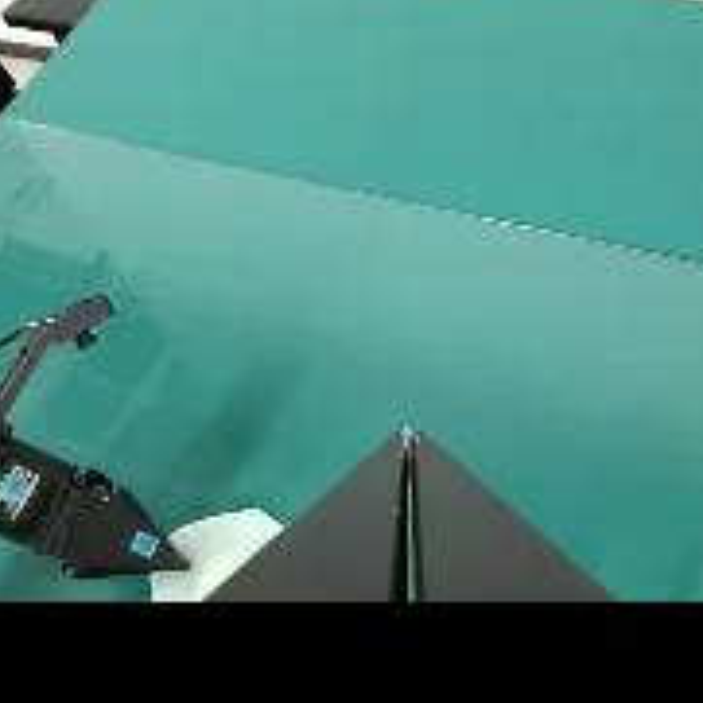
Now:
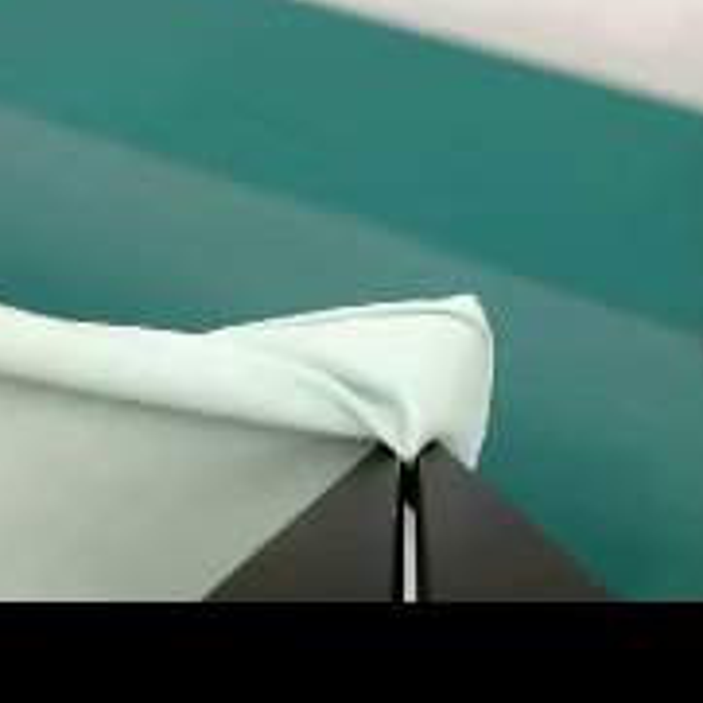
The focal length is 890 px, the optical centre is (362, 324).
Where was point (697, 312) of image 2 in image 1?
out of view
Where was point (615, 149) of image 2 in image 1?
out of view
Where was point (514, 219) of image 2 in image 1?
[676, 202]
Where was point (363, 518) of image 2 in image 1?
on the gripper
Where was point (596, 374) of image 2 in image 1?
out of view
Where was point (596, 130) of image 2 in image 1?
out of view
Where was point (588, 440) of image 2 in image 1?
out of view
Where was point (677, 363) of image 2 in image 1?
out of view
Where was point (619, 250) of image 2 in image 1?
out of view
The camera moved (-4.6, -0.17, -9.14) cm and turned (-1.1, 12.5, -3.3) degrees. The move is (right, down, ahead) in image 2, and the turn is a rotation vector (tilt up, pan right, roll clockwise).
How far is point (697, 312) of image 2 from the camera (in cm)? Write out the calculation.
In image 1: out of view, so can't triangulate
Depth ≈ 75.7 cm
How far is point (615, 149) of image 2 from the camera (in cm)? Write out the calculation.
In image 1: out of view, so can't triangulate
Depth ≈ 87.4 cm
